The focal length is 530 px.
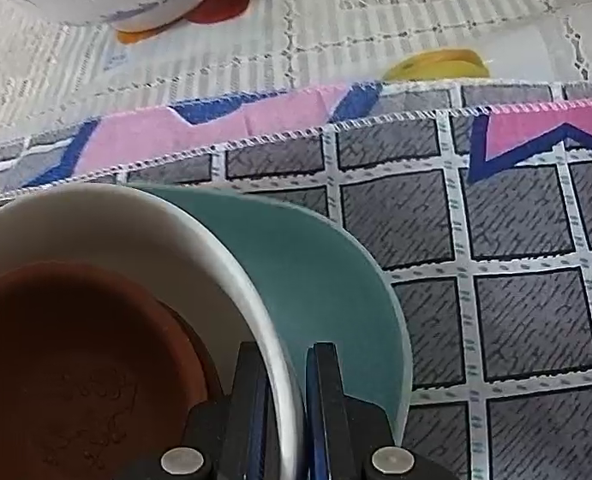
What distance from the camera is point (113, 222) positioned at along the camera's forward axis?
12.7 centimetres

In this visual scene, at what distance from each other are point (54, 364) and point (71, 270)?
0.087ft

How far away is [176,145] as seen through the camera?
20.7 centimetres

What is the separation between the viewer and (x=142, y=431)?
0.120 meters

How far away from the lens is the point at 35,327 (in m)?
0.121

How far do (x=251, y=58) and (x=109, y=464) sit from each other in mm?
187

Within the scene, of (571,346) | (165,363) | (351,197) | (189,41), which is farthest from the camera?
(189,41)

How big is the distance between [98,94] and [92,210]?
15.5cm

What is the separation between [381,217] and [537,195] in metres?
0.055

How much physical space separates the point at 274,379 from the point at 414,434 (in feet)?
0.235

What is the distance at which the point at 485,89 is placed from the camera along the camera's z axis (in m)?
0.187

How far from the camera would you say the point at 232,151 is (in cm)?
19.8

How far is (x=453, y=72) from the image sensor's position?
0.635ft

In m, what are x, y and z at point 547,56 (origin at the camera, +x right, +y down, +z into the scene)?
(0.103, -0.074, 0.188)

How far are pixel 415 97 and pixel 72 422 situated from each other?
160 millimetres

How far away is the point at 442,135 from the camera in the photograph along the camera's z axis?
183mm

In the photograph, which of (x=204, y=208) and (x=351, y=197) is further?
(x=351, y=197)

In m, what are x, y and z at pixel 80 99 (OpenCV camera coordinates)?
(-0.115, -0.074, 0.257)

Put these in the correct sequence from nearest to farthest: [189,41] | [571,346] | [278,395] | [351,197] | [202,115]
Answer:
1. [278,395]
2. [571,346]
3. [351,197]
4. [202,115]
5. [189,41]

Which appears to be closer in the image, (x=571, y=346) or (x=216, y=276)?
(x=216, y=276)

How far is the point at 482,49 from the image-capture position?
0.654 ft

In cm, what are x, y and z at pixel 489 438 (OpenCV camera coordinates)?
(5.6, 5.8, 13.9)

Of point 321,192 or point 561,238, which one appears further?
point 321,192
